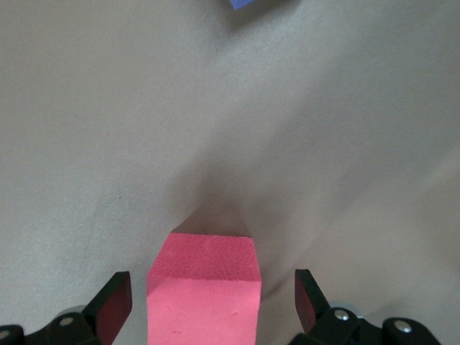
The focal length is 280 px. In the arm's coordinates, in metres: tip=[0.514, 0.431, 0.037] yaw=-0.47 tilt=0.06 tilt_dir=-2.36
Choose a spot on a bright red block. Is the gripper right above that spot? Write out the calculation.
Bright red block: pixel (203, 288)
Where the gripper would land: (213, 274)
Gap right in the image: about -0.003 m
Gap up in the image: about 0.006 m, after correcting for the viewing angle (in raw pixels, the point is below the landing spot)
Image right, in the arm's axes = (cos(yaw), sin(yaw)) = (cos(-0.47), sin(-0.47)) = (0.892, -0.453)
Image up, in the arm's axes = (-sin(yaw), cos(yaw)) = (0.453, 0.892)
Move = gap right * image right + gap up * image up = -0.003 * (0.892, -0.453) + 0.006 * (0.453, 0.892) = (0.000, 0.007) m
Goal = tip + move = (0.514, 0.431) + (0.000, 0.007) = (0.514, 0.438) m
Distance to move = sqrt(0.000^2 + 0.007^2) = 0.007 m
Lined up (within 0.02 m)? 0.007 < 0.02, so yes
